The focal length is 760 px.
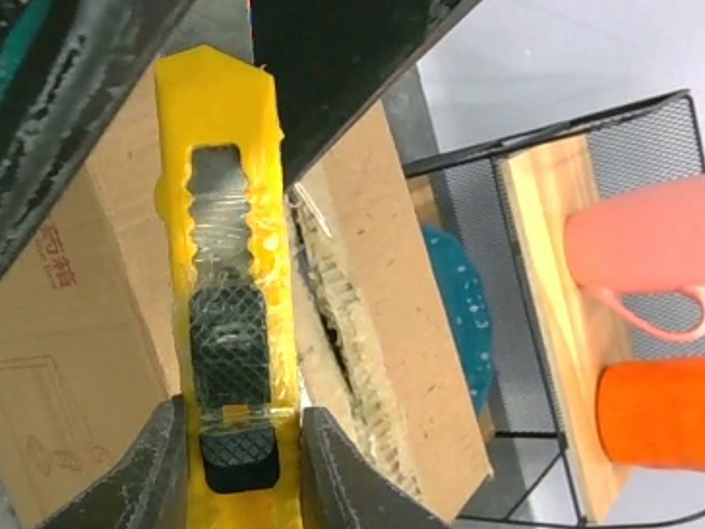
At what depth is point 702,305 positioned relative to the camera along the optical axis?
560 millimetres

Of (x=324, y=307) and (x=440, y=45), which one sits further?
(x=440, y=45)

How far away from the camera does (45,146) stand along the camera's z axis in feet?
0.23

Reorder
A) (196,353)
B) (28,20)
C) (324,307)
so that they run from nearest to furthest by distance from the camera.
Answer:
1. (28,20)
2. (196,353)
3. (324,307)

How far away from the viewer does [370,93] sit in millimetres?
145

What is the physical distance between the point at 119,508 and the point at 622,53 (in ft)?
2.37

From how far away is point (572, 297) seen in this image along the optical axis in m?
0.61

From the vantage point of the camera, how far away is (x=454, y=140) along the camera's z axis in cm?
82.6

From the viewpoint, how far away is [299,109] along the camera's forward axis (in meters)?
0.15

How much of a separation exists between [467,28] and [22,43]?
76.7cm

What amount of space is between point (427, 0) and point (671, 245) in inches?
18.11

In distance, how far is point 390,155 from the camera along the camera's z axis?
0.40 metres

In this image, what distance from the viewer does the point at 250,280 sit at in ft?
0.45

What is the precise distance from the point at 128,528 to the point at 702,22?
71.7 centimetres

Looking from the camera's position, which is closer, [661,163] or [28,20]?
[28,20]

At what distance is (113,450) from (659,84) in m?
0.60

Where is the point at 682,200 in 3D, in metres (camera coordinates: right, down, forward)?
(0.222, -0.042, 0.548)

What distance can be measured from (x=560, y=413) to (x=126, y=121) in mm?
426

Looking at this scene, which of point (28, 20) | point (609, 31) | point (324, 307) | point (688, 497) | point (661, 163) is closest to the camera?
point (28, 20)

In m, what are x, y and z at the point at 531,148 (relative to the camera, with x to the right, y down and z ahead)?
(0.129, -0.084, 0.581)

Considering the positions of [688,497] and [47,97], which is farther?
[688,497]

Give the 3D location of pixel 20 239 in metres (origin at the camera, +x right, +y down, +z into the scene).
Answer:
(-0.036, -0.003, 0.079)

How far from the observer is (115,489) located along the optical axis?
0.307ft
